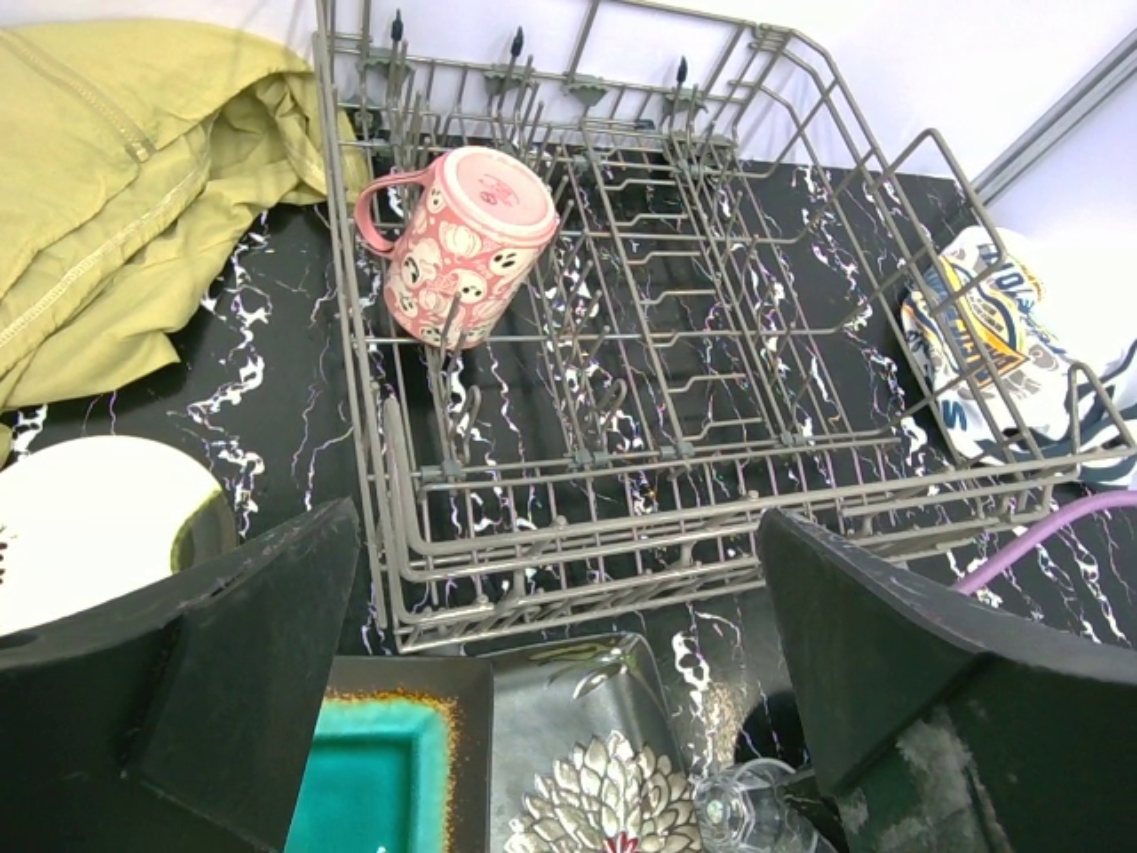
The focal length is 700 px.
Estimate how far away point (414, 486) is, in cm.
49.8
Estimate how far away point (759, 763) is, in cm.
49.4
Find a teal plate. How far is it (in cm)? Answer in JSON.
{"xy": [397, 773], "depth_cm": 38.7}
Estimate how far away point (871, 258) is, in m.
0.784
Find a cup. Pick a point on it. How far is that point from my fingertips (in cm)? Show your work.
Where the fingertips would meet: at (562, 523), depth ≈ 14.9 cm
Cup: at (484, 221), depth ≈ 42.1 cm
Ahead = object depth - fingertip depth = 42.1 - 14.9 = 27.2 cm
Right of the fingertips ≈ -5.1 cm
Down from the fingertips ≈ -14.8 cm
Straight-line distance = sqrt(ahead^2 + right^2 + down^2) = sqrt(27.2^2 + (-5.1)^2 + (-14.8)^2) = 31.4 cm
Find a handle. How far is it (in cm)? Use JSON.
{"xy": [373, 239], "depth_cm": 51.2}
